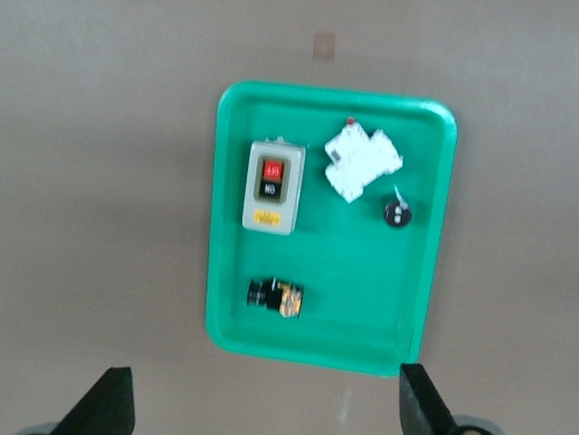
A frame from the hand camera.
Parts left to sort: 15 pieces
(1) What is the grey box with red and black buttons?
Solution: a push-button switch
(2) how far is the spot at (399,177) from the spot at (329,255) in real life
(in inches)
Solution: Roughly 5.0 in.
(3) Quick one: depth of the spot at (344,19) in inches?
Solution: Around 18.9 in.
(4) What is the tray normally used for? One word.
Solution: holding
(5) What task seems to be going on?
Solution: picking or sorting electrical parts
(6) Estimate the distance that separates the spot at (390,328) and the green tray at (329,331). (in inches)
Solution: Approximately 3.0 in.
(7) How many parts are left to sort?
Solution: 15 pieces
